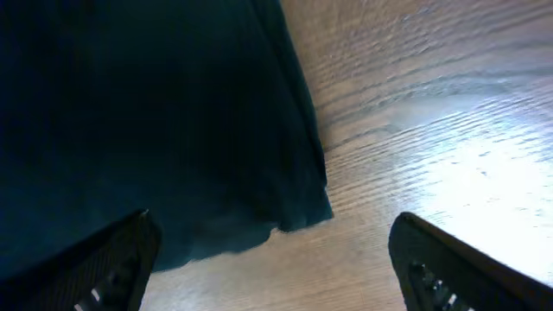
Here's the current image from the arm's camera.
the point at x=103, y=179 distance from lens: 14cm
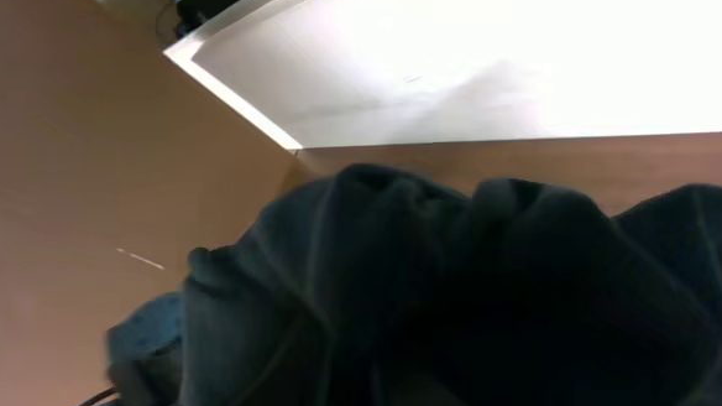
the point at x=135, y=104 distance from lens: 78cm
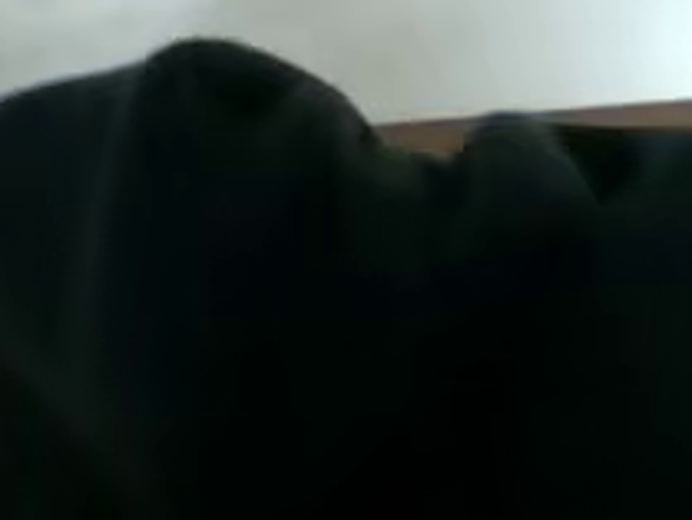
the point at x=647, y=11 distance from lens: 57cm
